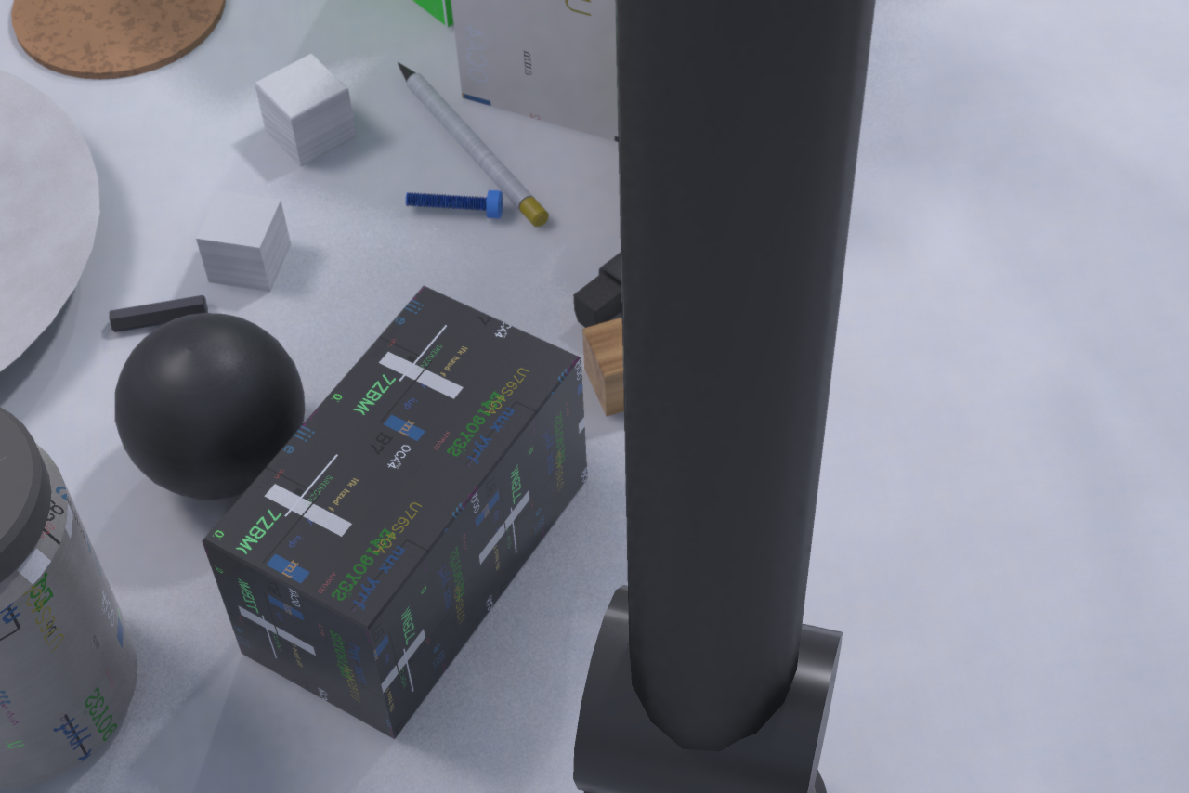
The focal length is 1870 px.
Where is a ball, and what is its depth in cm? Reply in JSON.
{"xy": [207, 404], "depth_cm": 63.4}
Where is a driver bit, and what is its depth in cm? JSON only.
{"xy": [155, 313], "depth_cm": 72.9}
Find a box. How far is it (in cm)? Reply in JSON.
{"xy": [403, 508], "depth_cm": 59.1}
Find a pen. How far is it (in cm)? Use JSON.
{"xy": [476, 148], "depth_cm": 77.9}
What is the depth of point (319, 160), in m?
0.79
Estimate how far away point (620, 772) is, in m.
0.50
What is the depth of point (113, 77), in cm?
82.2
